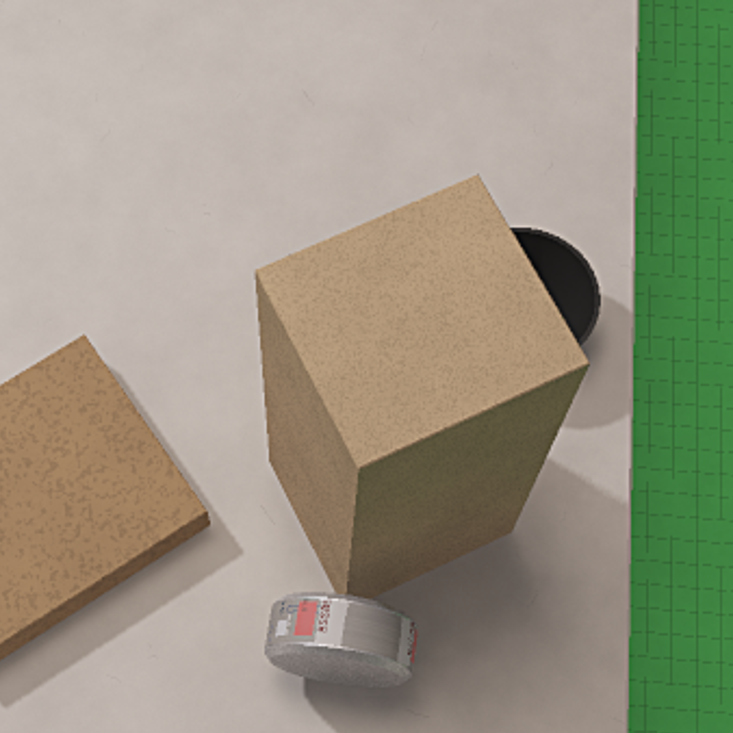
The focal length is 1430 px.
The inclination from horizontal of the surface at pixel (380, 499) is 90 deg.
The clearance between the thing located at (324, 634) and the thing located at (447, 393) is 1 cm.
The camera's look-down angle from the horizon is 66 deg.
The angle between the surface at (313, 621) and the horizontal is 23 deg.
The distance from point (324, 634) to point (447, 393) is 20 cm.
